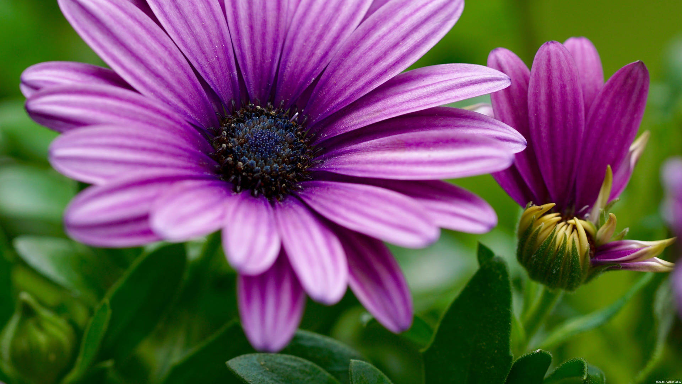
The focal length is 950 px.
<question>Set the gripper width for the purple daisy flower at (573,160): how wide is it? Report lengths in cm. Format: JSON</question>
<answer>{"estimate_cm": 2.3}</answer>
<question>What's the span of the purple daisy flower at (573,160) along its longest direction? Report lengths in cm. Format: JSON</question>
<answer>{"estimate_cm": 3.6}</answer>
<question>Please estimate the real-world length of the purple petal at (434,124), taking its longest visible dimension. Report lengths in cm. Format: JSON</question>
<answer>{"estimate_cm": 2.8}</answer>
